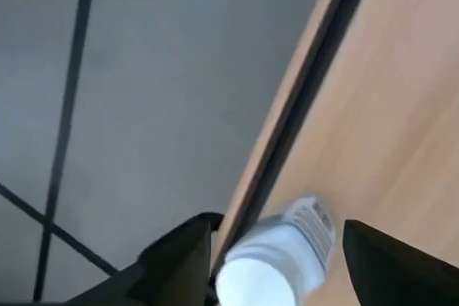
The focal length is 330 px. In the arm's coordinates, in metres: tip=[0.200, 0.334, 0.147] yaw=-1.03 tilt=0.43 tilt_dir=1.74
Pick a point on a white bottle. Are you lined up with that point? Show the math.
White bottle: at (273, 271)
Going straight down, the gripper lands at: (327, 181)
Offset right in the picture ≈ -0.009 m
Offset up in the picture ≈ -0.026 m
Picture right, in the arm's axes = (cos(yaw), sin(yaw)) = (cos(-1.03), sin(-1.03)) = (0.515, -0.857)
Picture up, in the arm's axes = (-sin(yaw), cos(yaw)) = (0.857, 0.515)
Move = offset right × picture right + offset up × picture up = -0.009 × (0.515, -0.857) + (-0.026) × (0.857, 0.515) = (-0.027, -0.006) m
New position = tip + move = (0.200, 0.334) + (-0.027, -0.006) = (0.173, 0.328) m
Distance to move = √((-0.027)² + (-0.006)²) = 0.028 m
Lined up (within 0.02 m)? 0.028 ≥ 0.02, so no
